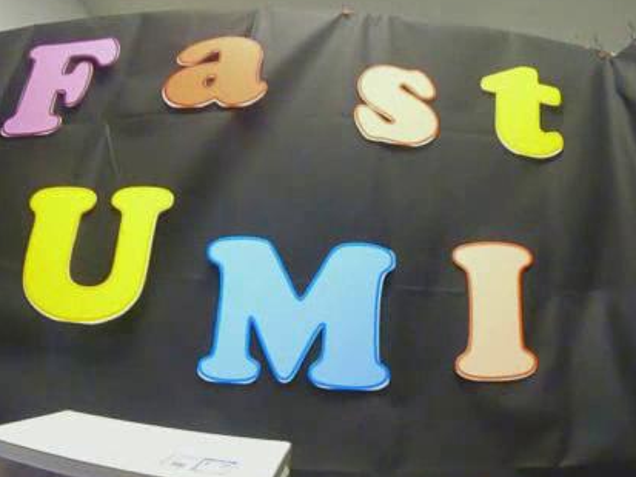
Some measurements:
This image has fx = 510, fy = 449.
which farther the spot at pixel (250, 54) vs the microwave at (210, 470) = spot at pixel (250, 54)
depth at the spot at pixel (573, 266) (meters) = 0.889
the spot at pixel (296, 236) range from camera (meters) = 0.914
the spot at pixel (254, 448) depth estimate (meters) = 0.666
viewer distance to the spot at pixel (353, 200) (meters) = 0.939
